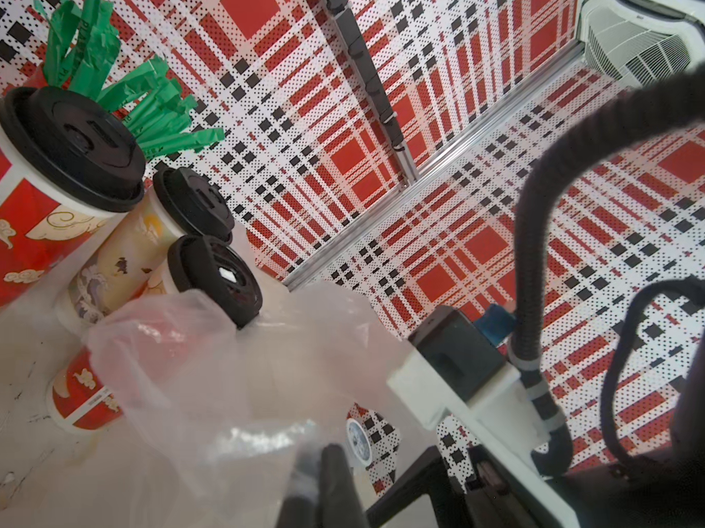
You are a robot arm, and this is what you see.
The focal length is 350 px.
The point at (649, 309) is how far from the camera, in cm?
68.6 centimetres or so.
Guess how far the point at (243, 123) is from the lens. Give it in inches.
I'd estimate 26.2 inches.
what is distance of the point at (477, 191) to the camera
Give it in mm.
Roughly 914 millimetres from the viewpoint.
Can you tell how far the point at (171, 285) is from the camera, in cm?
I'd say 22.6 centimetres.
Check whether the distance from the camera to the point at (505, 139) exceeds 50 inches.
no
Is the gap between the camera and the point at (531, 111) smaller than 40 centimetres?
no
